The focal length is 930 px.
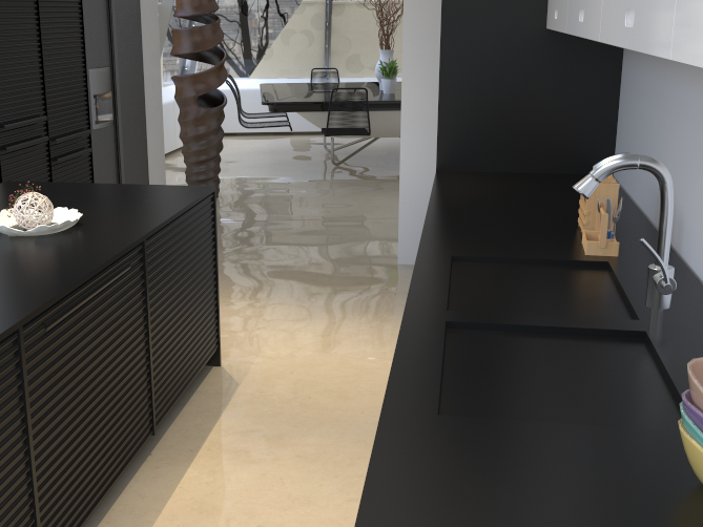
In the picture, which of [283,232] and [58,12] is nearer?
[58,12]

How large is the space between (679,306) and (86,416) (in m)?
1.72

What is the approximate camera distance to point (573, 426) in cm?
176

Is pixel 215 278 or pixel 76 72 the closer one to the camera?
pixel 215 278

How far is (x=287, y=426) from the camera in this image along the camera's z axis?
3723 mm

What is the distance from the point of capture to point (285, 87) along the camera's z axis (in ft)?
35.2

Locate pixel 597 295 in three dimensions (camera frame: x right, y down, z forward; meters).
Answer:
(0.68, 0.09, 2.64)

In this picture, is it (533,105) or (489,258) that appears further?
(533,105)

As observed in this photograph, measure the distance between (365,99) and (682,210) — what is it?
19.8ft

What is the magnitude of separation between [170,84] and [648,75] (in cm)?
881

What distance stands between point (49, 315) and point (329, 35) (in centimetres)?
1024

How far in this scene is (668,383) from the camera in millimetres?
2022

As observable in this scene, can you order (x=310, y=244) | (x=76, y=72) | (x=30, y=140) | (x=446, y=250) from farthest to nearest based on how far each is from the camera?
1. (x=310, y=244)
2. (x=76, y=72)
3. (x=30, y=140)
4. (x=446, y=250)

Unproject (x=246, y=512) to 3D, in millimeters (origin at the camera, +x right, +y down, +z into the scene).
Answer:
(-349, 829, 3074)

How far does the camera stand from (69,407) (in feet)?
8.74

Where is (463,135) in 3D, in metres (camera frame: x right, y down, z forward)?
(0.53, -0.61, 4.48)

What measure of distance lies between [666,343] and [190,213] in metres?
2.15

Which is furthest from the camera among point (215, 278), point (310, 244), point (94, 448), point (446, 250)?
point (310, 244)

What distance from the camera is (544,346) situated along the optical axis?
2229mm

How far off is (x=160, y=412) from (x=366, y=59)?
9.86 metres

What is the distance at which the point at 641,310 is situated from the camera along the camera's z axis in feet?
8.04

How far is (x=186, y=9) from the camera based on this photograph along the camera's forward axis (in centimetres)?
774

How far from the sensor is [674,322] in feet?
7.73
